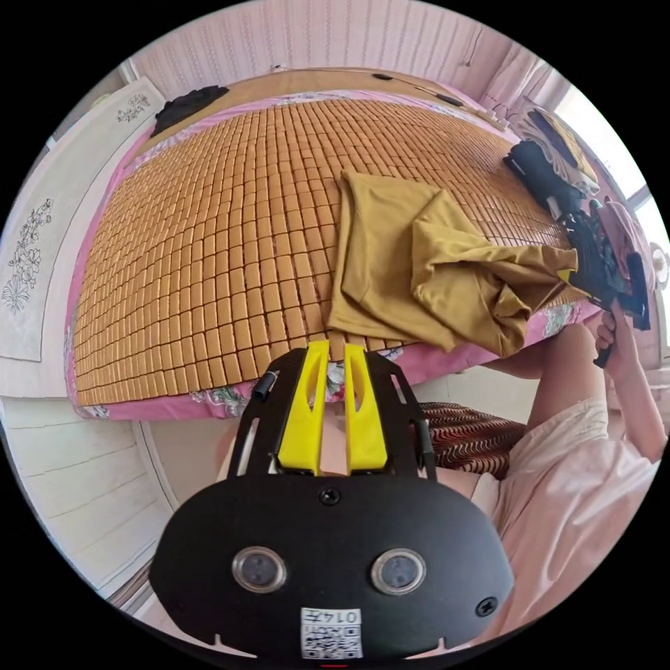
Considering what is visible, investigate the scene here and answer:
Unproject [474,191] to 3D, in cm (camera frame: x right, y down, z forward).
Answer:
(33.9, -37.2, 32.9)

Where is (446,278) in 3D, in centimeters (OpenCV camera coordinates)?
(17.8, -10.4, 28.7)

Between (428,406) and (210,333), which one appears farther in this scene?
(428,406)

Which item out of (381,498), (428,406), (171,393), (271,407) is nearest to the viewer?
(381,498)

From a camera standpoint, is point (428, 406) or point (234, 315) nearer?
point (234, 315)

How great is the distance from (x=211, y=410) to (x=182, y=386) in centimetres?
6.3

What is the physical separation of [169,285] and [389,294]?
391 millimetres

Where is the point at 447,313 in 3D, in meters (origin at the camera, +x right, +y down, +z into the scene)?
(0.172, -0.045, 0.283)

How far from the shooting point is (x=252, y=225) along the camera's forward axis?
0.951ft

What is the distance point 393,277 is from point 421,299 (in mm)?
54

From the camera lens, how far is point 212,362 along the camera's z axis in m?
0.263

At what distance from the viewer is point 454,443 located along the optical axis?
0.386 meters

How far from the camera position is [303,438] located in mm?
67

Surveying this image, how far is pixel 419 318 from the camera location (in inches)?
11.01

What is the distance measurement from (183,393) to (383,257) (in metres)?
0.398

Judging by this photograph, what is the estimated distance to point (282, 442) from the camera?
0.215 ft

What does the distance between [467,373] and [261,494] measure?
3.645 ft

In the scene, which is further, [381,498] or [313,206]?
[313,206]

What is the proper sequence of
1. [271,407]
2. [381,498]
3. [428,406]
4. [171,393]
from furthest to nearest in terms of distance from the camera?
[428,406] → [171,393] → [271,407] → [381,498]

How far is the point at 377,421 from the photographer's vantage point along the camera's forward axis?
0.242 ft

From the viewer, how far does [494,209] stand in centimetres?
32.5

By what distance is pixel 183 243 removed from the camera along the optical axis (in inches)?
11.13

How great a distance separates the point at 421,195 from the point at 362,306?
0.285m
